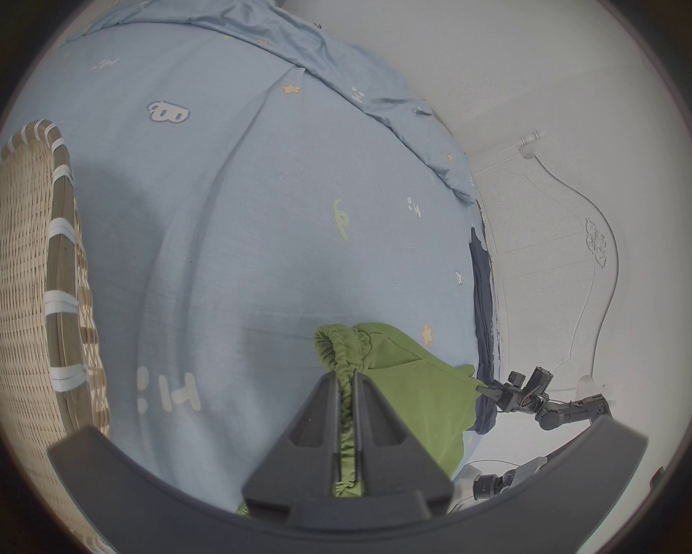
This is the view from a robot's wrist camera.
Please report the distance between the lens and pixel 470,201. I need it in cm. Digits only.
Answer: 64.4
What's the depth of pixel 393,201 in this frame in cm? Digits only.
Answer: 29.9
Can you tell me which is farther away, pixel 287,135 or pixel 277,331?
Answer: pixel 287,135
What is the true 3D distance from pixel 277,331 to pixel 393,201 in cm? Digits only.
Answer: 27.0
